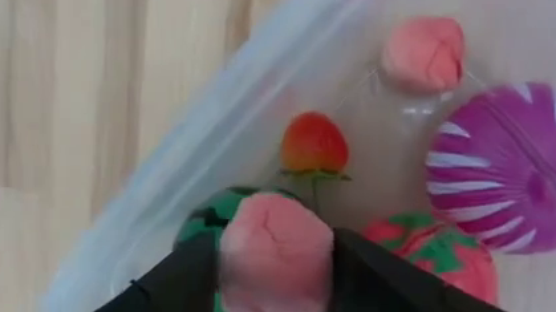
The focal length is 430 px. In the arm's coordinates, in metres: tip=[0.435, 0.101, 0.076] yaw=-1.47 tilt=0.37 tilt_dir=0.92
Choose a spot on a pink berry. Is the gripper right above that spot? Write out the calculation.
Pink berry: at (425, 53)
Spot straight below the gripper: (273, 246)
Gap right in the picture: about 0.041 m
Gap up in the picture: about 0.055 m
Picture right, in the arm's axes = (cos(yaw), sin(yaw)) = (cos(-1.47), sin(-1.47)) = (0.101, -0.995)
Picture up, in the arm's axes = (-sin(yaw), cos(yaw)) = (0.995, 0.101)
Move = gap right * picture right + gap up * picture up = 0.041 * (0.101, -0.995) + 0.055 * (0.995, 0.101) = (0.059, -0.035) m
Target = tip + move = (0.435, 0.101) + (0.059, -0.035) = (0.494, 0.066) m
Length of the move = sqrt(0.059^2 + (-0.035)^2) = 0.069 m
Lined up (within 0.02 m)? 0.069 >= 0.02, so no
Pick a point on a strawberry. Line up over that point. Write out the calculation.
Strawberry: at (316, 146)
Spot straight below the gripper: (273, 246)
Gap right in the picture: about 0.006 m
Gap up in the picture: about 0.023 m
Picture right, in the arm's axes = (cos(yaw), sin(yaw)) = (cos(-1.47), sin(-1.47)) = (0.101, -0.995)
Picture up, in the arm's axes = (-sin(yaw), cos(yaw)) = (0.995, 0.101)
Move = gap right * picture right + gap up * picture up = 0.006 * (0.101, -0.995) + 0.023 * (0.995, 0.101) = (0.023, -0.004) m
Target = tip + move = (0.435, 0.101) + (0.023, -0.004) = (0.458, 0.097) m
Length of the move = sqrt(0.023^2 + (-0.004)^2) = 0.023 m
Lined up before the move (within 0.02 m)? 0.023 >= 0.02, so no
